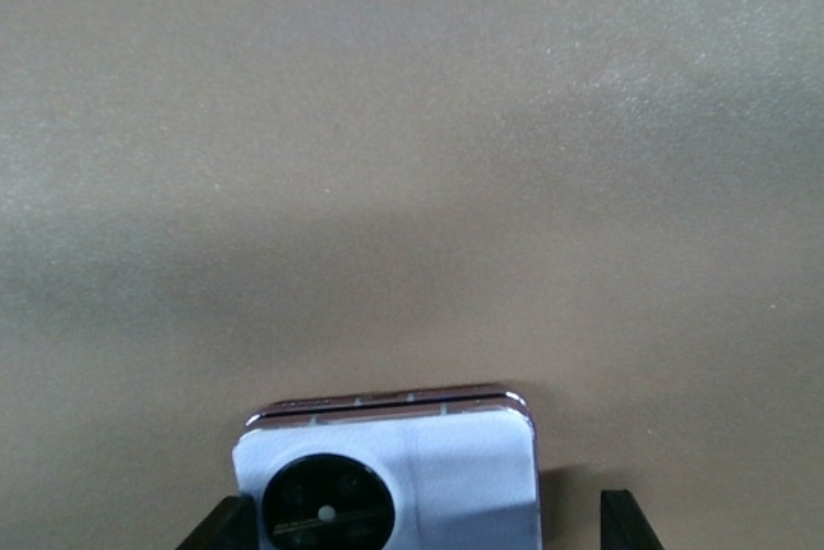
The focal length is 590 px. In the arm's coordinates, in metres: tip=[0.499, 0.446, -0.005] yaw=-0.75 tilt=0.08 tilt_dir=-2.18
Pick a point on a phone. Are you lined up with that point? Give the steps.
Phone: at (398, 499)
Going straight down, the gripper lands at: (429, 502)
Error right in the image ≈ -0.006 m
Error up in the image ≈ 0.015 m
Image right, in the arm's axes = (cos(yaw), sin(yaw)) = (cos(-0.75), sin(-0.75)) = (0.732, -0.682)
Image up, in the arm's axes = (-sin(yaw), cos(yaw)) = (0.682, 0.732)
Move = error right × image right + error up × image up = -0.006 × (0.732, -0.682) + 0.015 × (0.682, 0.732) = (0.006, 0.015) m
Target = tip + move = (0.499, 0.446) + (0.006, 0.015) = (0.505, 0.461) m
Length of the move = √(0.006² + 0.015²) = 0.016 m
Lined up (within 0.02 m)? 0.016 < 0.02, so yes
